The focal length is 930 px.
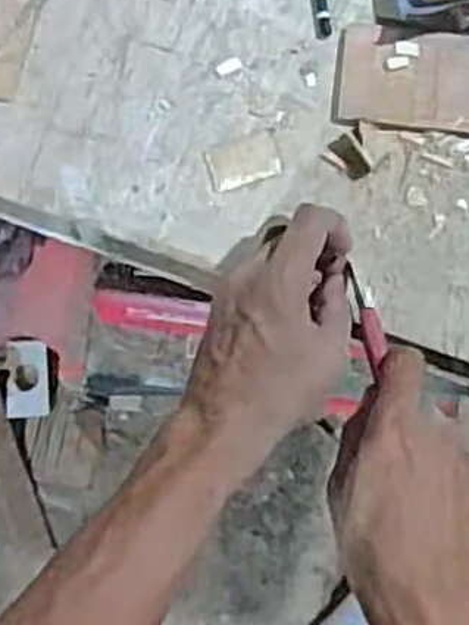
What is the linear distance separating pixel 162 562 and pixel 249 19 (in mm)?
320

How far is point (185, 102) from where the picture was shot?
0.557 m

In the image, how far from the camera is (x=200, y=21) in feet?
1.836

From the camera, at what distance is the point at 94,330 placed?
69.5 centimetres

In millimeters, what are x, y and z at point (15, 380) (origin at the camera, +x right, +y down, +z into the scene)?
(-285, 84, 1269)

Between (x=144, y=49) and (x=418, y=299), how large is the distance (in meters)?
0.225

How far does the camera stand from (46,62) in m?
0.559

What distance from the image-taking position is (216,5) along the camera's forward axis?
56.0 centimetres

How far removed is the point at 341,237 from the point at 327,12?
0.514ft

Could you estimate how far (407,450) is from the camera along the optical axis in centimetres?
46.4

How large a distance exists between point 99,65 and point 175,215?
0.339 feet

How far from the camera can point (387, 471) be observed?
1.511 ft

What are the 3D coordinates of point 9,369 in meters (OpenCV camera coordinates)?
(-0.292, 0.071, 1.267)

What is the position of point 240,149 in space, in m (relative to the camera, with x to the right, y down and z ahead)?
(0.004, -0.099, 0.556)

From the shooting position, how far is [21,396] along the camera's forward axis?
50.08 inches

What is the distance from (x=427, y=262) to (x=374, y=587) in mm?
194

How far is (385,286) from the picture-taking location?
0.550m
